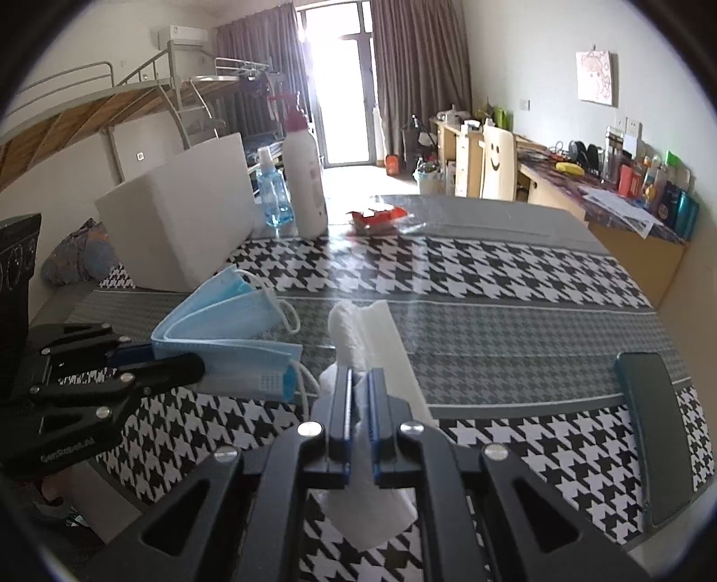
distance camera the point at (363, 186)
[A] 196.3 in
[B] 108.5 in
[B] 108.5 in

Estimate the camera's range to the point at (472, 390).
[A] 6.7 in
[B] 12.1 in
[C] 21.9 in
[A] 6.7 in

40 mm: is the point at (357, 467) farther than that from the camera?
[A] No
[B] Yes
[B] Yes

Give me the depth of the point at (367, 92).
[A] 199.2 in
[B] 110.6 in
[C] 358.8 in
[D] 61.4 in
[B] 110.6 in

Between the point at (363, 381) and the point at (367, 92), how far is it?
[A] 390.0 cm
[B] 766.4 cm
[A] 390.0 cm

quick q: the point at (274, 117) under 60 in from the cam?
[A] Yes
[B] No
[B] No

